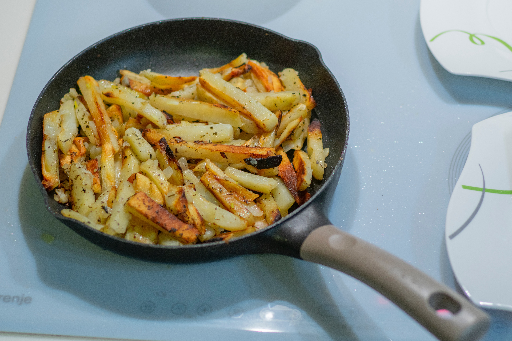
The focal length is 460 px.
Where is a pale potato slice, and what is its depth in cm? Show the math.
Location: (196, 110)
Opposite edges: (149, 100), (239, 119)
Size in pixels = √((239 - 149)² + (119 - 100)²) = 92 px
True size ≈ 7.9 cm
Distance from the camera = focal length × true size / size in pixels = 460 × 7.9 / 92 = 39.5 cm
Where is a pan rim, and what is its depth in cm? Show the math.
Location: (200, 245)
Opposite edges: (28, 153), (348, 127)
Size in pixels = √((348 - 28)² + (153 - 127)²) = 321 px
True size ≈ 23.2 cm
Distance from the camera = focal length × true size / size in pixels = 460 × 23.2 / 321 = 33.2 cm
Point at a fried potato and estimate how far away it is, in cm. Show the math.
Location: (217, 151)
Opposite edges: (144, 132), (274, 154)
Size in pixels = √((274 - 144)² + (154 - 132)²) = 132 px
True size ≈ 10.7 cm
Distance from the camera = focal length × true size / size in pixels = 460 × 10.7 / 132 = 37.3 cm
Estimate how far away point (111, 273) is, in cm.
37.0
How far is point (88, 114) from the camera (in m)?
0.402
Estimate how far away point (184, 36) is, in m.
0.479
